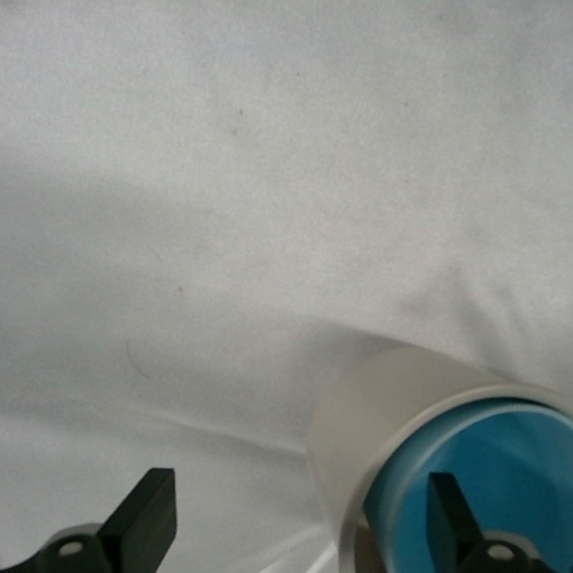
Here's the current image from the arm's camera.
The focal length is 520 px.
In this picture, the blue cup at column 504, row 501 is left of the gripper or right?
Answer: right
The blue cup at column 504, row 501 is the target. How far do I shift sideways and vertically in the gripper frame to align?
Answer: 80mm to the right, 21mm down
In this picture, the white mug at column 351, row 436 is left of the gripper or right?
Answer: right
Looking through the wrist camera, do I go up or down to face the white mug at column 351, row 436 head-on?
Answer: up
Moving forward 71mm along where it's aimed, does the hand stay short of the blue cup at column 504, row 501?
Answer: nope
